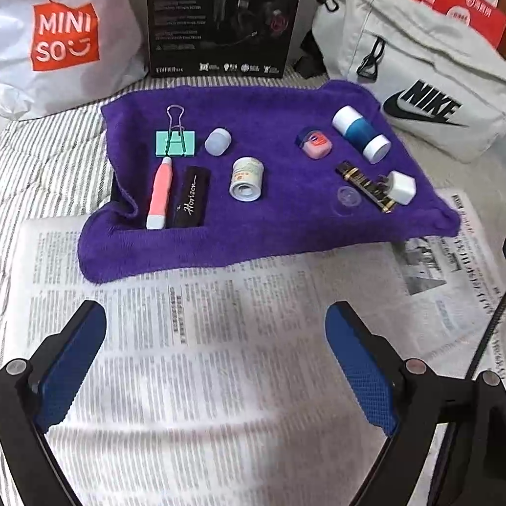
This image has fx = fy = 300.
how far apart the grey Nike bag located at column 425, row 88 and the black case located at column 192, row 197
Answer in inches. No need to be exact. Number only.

14

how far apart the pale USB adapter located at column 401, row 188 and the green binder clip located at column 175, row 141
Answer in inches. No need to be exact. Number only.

10

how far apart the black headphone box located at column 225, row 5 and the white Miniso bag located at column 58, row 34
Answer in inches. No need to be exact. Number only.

9

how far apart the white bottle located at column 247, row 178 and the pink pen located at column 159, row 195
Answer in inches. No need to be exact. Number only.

3

